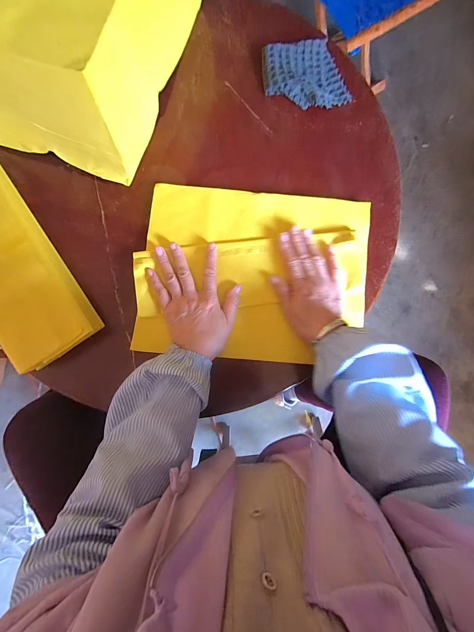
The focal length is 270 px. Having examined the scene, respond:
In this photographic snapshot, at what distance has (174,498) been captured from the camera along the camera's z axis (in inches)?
10.50

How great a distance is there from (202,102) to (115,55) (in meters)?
0.204

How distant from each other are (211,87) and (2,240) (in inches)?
16.32

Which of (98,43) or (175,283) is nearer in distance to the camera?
(98,43)

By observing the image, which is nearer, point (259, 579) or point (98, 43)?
point (259, 579)

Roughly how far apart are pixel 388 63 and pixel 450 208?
0.609 m

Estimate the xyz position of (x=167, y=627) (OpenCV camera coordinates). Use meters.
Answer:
(-0.036, 0.160, 0.138)

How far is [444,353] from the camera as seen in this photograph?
0.937 m

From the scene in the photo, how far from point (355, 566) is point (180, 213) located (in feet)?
1.486

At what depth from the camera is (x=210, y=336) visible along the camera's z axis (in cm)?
37.8

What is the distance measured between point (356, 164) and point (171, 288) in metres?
0.382

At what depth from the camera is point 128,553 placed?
0.656ft

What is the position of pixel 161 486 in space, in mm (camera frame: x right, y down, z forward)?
(-80, 181, 283)

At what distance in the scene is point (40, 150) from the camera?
0.424 meters

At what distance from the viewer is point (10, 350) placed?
14.69 inches

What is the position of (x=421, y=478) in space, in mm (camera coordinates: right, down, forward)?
(191, 168, 277)

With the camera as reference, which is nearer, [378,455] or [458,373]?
[378,455]

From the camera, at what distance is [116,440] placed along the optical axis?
12.37 inches

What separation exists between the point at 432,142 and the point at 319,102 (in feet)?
2.762

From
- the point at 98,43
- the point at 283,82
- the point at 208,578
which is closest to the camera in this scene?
the point at 208,578

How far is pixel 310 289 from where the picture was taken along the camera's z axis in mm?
399

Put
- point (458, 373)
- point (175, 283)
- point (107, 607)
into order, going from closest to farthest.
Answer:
point (107, 607)
point (175, 283)
point (458, 373)

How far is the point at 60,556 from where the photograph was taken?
233mm
